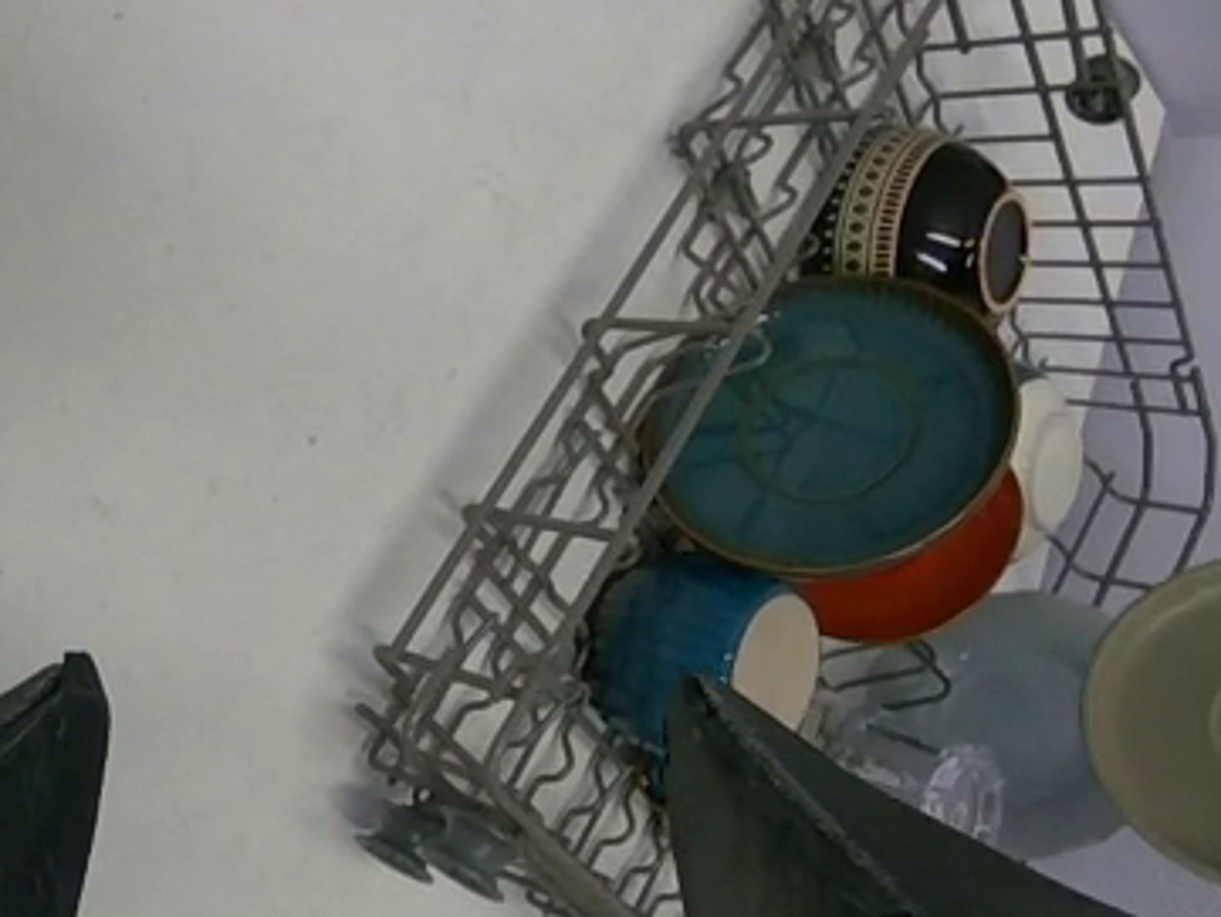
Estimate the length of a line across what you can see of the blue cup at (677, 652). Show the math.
Real size ~ 8.7 cm
Endpoints: (591, 672), (812, 622)
Size in the image = sqrt((812 - 591)**2 + (672 - 622)**2) = 227 px
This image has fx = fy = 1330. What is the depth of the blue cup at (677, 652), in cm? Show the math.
Depth = focal length * real size / size in the image = 1330 * 8.7 / 227 = 51.0 cm
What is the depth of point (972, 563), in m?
0.522
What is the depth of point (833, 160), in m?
0.535
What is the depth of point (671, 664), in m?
0.495
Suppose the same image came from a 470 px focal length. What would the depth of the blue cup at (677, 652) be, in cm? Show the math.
Depth = focal length * real size / size in the image = 470 * 8.7 / 227 = 18.0 cm
